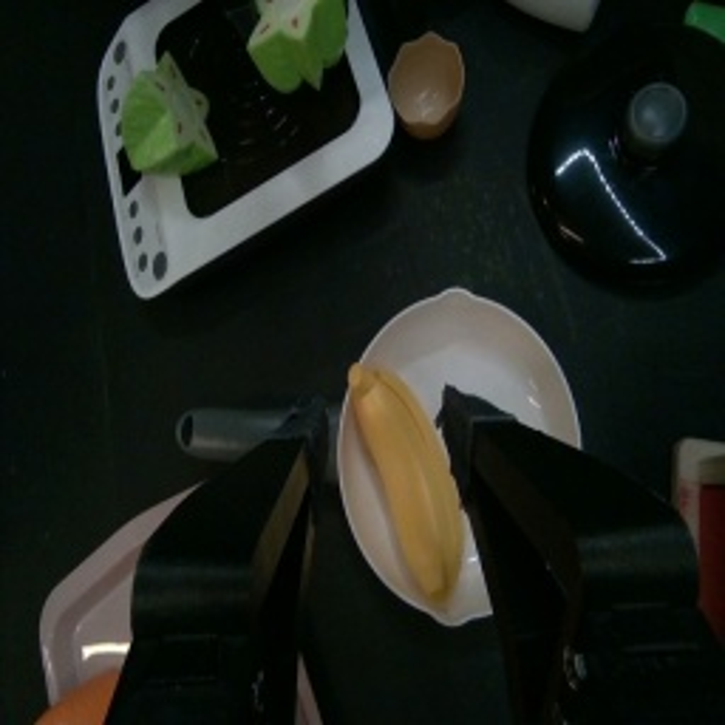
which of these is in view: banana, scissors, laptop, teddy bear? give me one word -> banana
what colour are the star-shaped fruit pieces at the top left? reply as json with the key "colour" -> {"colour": "green"}
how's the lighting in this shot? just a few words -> pretty dim and dark
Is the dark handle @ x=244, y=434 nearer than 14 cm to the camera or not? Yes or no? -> No.
